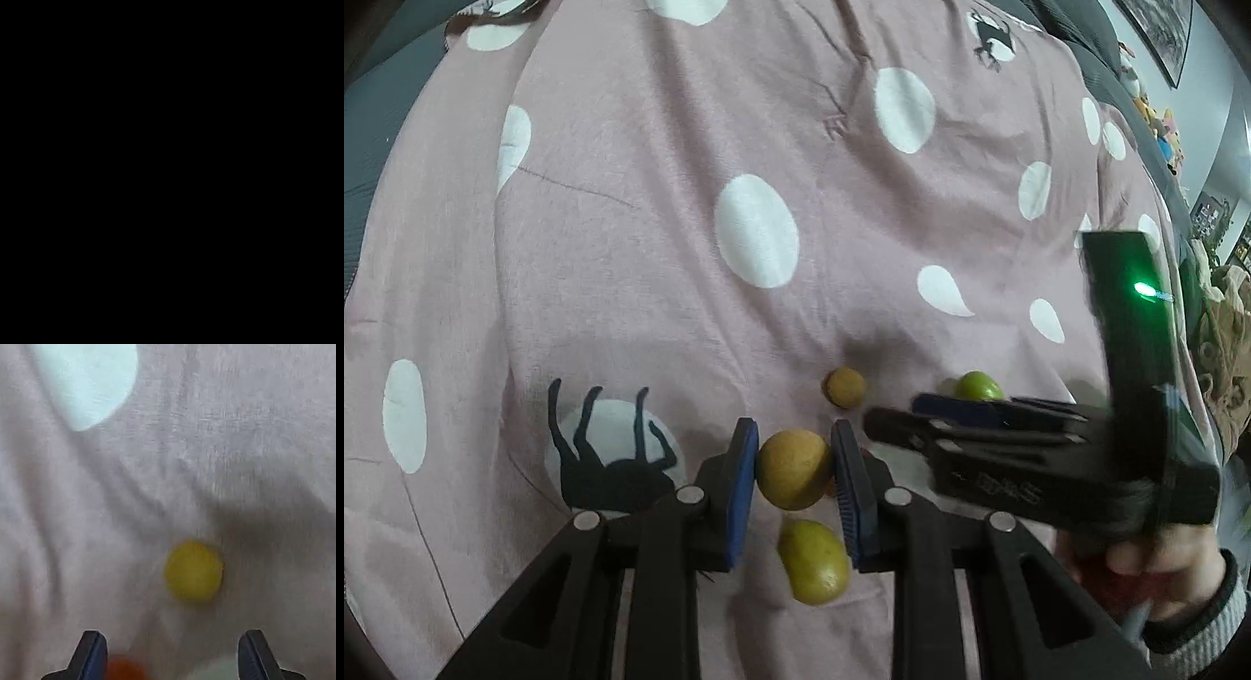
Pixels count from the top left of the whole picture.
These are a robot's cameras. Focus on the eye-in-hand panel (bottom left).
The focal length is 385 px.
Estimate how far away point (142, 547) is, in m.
0.185
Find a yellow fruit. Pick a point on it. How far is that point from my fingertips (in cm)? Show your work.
Where the fingertips would meet: pixel (176, 646), depth: about 12.9 cm
Yellow fruit: pixel (193, 571), depth: about 16.2 cm
Ahead = object depth - fingertip depth = 16.2 - 12.9 = 3.3 cm
Right of the fingertips: about 0.7 cm
Down from the fingertips: about -2.4 cm
Straight-line distance = sqrt(ahead^2 + right^2 + down^2) = sqrt(3.3^2 + 0.7^2 + (-2.4)^2) = 4.1 cm
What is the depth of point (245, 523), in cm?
16.3
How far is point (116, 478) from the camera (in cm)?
17.7
